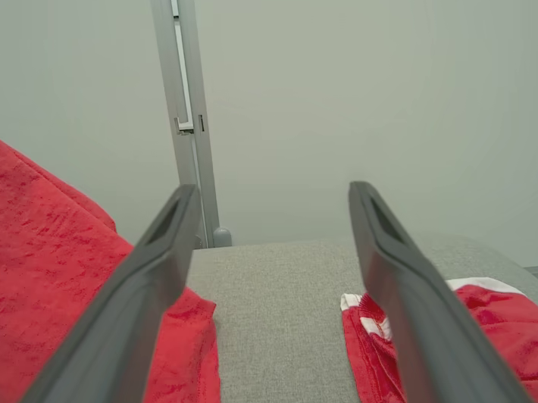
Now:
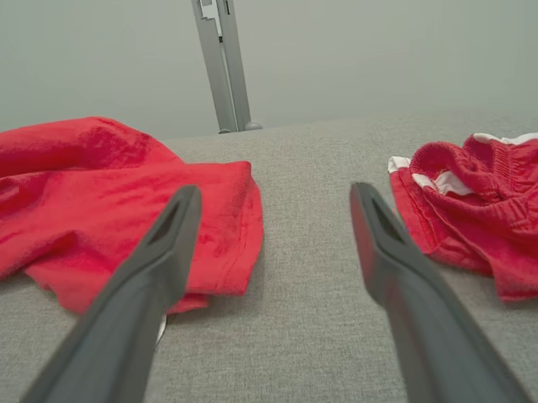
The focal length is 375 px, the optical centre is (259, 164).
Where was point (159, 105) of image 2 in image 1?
[129, 210]
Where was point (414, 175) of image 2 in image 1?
[362, 318]
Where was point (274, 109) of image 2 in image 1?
[242, 217]
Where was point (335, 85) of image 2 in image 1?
[299, 197]
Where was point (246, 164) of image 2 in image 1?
[209, 306]
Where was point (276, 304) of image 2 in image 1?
out of view
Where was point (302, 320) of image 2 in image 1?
out of view
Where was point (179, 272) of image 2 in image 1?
on the gripper
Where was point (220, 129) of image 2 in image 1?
hidden
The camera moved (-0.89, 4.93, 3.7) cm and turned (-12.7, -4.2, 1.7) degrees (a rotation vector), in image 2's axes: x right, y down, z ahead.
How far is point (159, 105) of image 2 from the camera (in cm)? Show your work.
In image 1: (129, 210)
Lens distortion: small
With the camera's turn undone = (129, 210) rotated by (12.7, 4.2, -1.7) degrees = (160, 130)
Disparity in y = 130 - 105 = 25 px
Pixels from centre = 130 - 164 = -34 px
Depth = (focal length · move down - pixels from centre · move ahead) / disparity = (375 · 4.93 - (-34) · 3.7) / 25 = (1848.75 - (-125.8)) / 25 = 1974.55 / 25 = 79.0 cm
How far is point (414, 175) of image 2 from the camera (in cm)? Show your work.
In image 1: (362, 318)
Lens distortion: small
With the camera's turn undone = (362, 318) rotated by (12.7, 4.2, -1.7) degrees = (388, 227)
Disparity in y = 227 - 175 = 52 px
Pixels from centre = 227 - 164 = 63 px
Depth = (focal length · move down - pixels from centre · move ahead) / disparity = (375 · 4.93 - 63 · 3.7) / 52 = (1848.75 - 233.1) / 52 = 1615.65 / 52 = 31.1 cm
